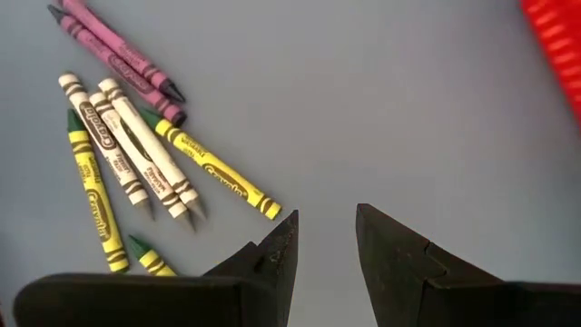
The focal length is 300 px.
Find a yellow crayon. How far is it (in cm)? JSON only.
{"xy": [206, 160], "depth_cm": 15.6}
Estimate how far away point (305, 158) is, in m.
0.159
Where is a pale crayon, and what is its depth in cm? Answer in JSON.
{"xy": [130, 143], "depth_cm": 15.5}
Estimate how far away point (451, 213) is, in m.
0.158
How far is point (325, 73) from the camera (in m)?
0.157
